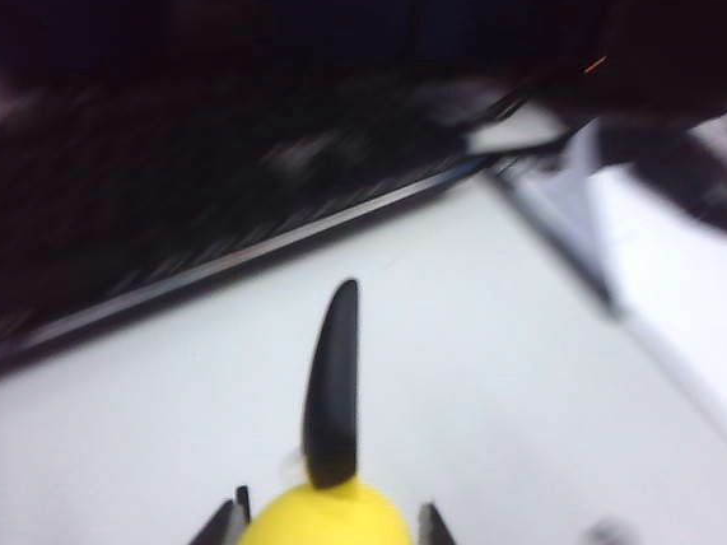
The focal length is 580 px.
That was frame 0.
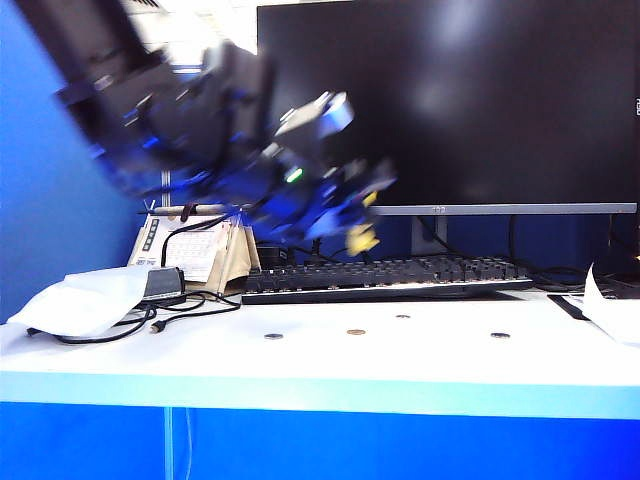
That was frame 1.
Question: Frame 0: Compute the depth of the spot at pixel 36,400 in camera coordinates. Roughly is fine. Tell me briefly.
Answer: The depth is 0.24 m.

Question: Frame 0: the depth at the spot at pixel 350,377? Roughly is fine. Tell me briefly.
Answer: I'd say 0.09 m.

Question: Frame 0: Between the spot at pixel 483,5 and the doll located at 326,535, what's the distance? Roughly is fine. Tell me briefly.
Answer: It's about 0.53 m.

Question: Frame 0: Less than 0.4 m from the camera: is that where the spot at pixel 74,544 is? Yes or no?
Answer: yes

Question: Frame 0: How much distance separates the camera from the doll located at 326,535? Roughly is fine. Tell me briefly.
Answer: Depth: 0.08 m.

